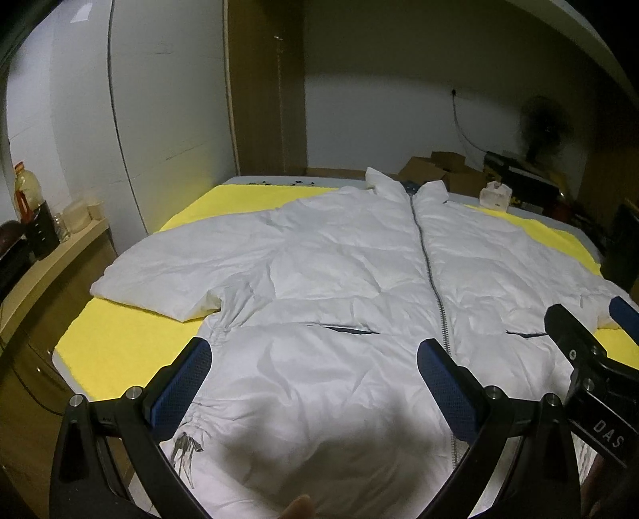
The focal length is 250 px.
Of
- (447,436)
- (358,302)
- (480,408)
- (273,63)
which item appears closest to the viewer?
(480,408)

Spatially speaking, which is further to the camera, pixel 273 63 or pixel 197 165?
pixel 273 63

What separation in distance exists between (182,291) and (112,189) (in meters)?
0.358

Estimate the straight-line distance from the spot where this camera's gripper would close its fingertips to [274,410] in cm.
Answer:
13.1

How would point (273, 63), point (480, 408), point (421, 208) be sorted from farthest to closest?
point (273, 63) → point (421, 208) → point (480, 408)

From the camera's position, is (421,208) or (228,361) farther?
(421,208)

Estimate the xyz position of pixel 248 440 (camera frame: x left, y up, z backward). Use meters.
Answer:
(0.058, -0.157, -0.181)

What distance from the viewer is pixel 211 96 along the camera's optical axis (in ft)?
1.933

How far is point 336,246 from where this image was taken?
0.411 m

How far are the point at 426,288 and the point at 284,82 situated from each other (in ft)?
4.331

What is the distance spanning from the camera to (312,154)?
1763 mm

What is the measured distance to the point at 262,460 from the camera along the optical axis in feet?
0.550

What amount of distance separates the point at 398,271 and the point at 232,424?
305 millimetres

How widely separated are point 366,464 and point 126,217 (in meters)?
0.654

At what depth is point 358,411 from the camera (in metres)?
0.208

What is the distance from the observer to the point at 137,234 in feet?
1.635

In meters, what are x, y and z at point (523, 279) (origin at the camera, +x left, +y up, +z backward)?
(-0.369, -0.021, -0.319)

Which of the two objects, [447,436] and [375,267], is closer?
[447,436]

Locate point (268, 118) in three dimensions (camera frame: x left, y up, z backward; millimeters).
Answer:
(208, 709, -1020)

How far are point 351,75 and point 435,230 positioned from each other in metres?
1.522

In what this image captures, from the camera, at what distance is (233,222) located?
0.486 metres

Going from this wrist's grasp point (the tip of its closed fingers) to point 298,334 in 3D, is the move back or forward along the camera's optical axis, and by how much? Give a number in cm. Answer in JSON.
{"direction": "forward", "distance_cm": 13.0}

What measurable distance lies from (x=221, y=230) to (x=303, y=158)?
142.5 centimetres

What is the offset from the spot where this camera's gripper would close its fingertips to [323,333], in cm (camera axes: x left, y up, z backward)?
(-1.3, -3.6, -13.4)

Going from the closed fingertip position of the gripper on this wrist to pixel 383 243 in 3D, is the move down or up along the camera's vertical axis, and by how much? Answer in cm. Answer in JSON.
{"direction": "up", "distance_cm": 7.7}

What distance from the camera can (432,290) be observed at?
336 mm

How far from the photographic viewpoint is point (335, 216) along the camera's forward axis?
0.491m
